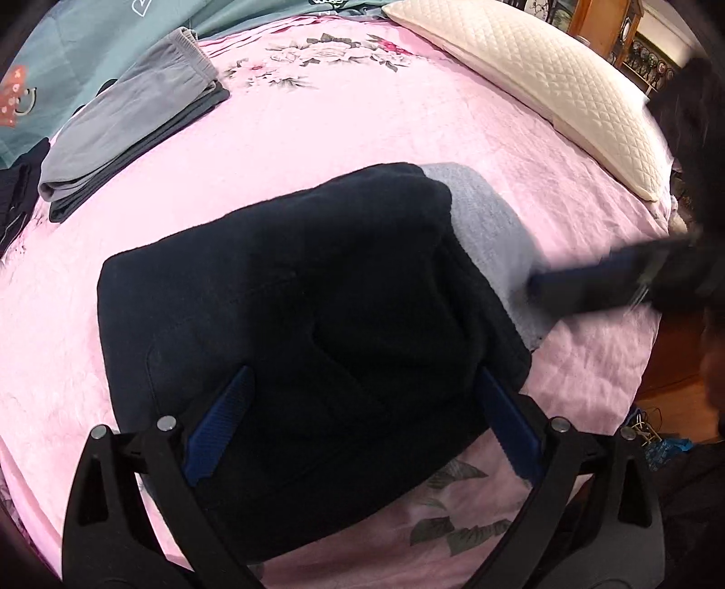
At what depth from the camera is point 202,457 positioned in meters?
0.058

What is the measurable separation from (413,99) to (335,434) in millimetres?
338

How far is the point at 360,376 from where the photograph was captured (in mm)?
103

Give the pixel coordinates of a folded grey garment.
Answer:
(132, 132)

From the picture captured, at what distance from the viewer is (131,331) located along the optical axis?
9.8 cm

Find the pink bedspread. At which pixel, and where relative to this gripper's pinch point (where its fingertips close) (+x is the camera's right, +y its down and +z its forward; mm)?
[363, 123], offset (1, -197, 110)

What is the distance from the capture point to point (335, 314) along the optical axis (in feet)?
0.360

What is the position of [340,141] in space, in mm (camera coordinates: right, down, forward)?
(-20, -132, 226)

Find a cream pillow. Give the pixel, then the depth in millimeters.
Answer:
[544,86], 305 millimeters

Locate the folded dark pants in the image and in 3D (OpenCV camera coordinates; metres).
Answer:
(295, 326), at (-0.027, 0.016, 0.109)

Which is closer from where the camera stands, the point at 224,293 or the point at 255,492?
the point at 255,492

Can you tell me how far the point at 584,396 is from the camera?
0.124 metres

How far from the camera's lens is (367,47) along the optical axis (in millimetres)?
348

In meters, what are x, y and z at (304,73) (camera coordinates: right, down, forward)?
(-0.078, -0.288, 0.287)

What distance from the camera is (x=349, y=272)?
0.115 meters

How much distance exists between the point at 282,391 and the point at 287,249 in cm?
5.9

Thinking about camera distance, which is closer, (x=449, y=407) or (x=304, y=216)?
(x=449, y=407)

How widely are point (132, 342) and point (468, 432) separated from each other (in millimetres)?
157

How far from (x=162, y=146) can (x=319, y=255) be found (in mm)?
275

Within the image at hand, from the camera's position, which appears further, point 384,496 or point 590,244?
point 590,244

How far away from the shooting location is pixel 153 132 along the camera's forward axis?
206 mm
